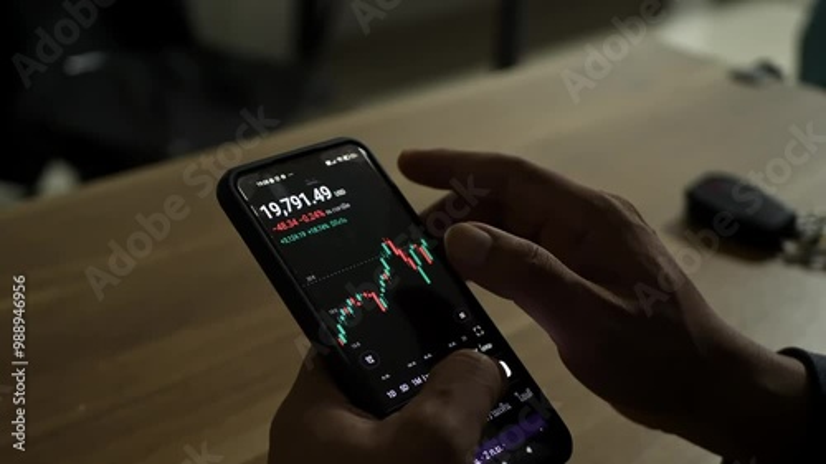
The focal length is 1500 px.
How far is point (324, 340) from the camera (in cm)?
66.8
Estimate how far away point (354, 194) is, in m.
0.73
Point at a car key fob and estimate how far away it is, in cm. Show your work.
Pixel: (740, 212)
Endpoints: (686, 190), (797, 235)
Apparent size = √((797 - 686)² + (235 - 190)²) = 120 px
Physical size ≈ 7.0 cm
Depth = focal length × physical size / apparent size = 1500 × 7.0 / 120 = 87.5 cm
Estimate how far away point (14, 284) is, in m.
0.79
